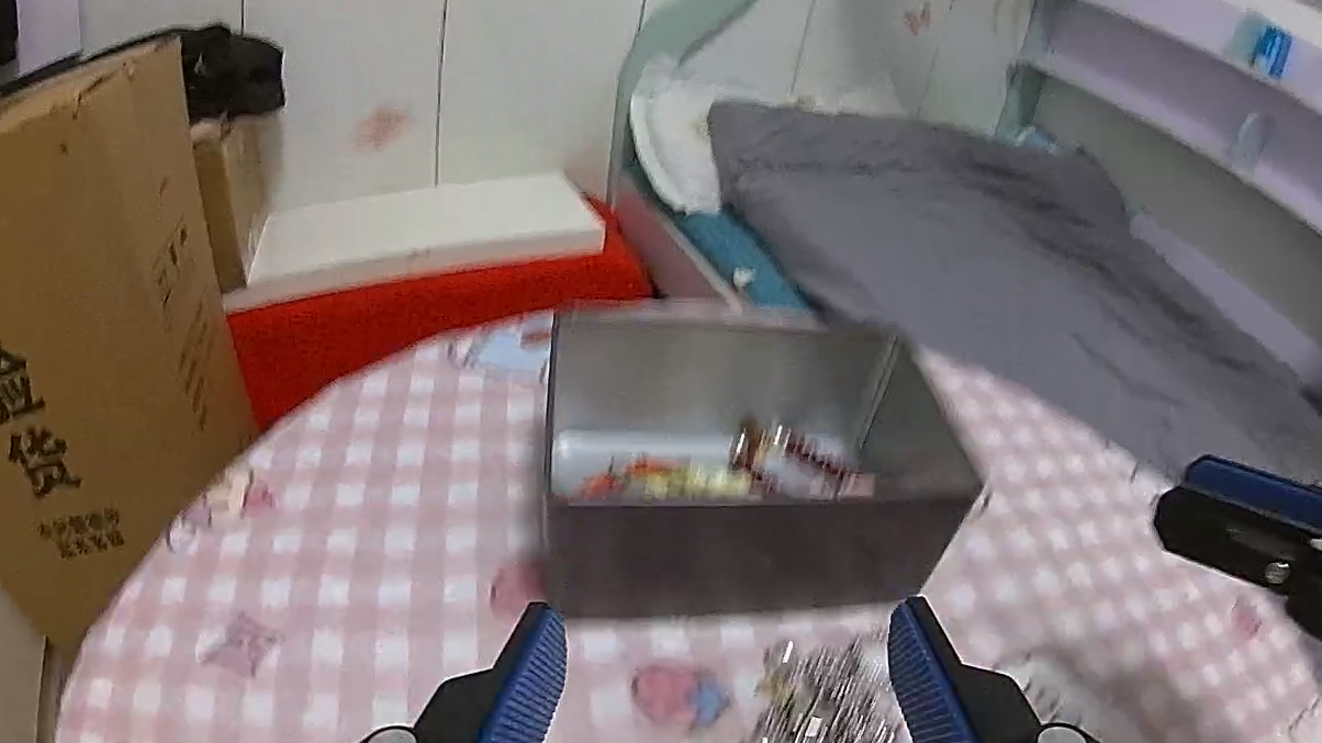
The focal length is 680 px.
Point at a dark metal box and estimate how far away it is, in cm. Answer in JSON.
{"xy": [640, 380], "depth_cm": 27.0}
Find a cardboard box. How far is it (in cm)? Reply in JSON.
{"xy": [225, 147], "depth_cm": 71.2}
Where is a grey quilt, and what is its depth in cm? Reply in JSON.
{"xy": [1006, 257], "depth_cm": 104.8}
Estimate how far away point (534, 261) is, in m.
1.085
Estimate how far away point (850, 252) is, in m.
0.958
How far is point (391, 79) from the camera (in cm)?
102.1
